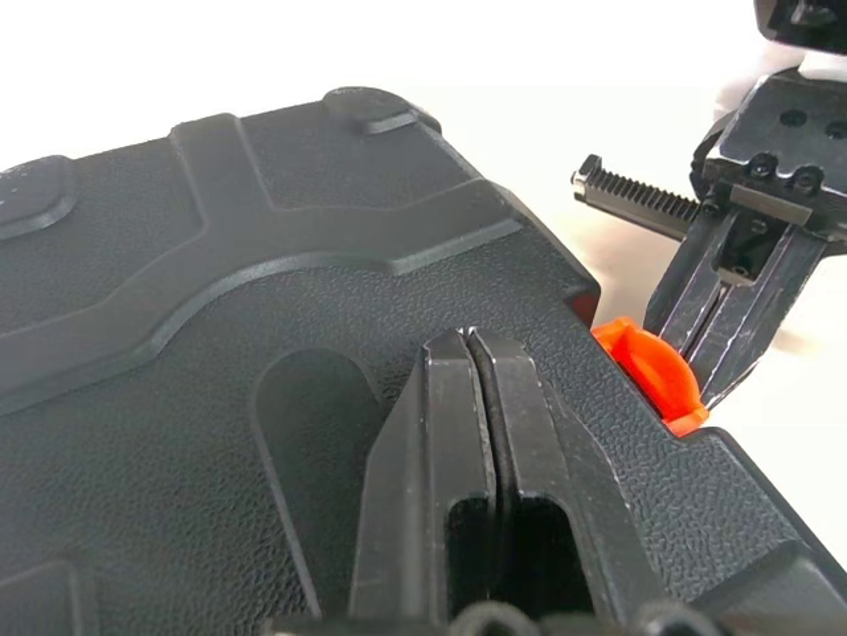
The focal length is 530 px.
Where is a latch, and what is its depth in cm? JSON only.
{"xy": [647, 376], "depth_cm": 10.7}
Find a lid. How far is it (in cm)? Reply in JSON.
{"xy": [266, 252], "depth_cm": 12.8}
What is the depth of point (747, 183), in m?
0.125
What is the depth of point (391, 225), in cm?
13.4
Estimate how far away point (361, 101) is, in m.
0.166
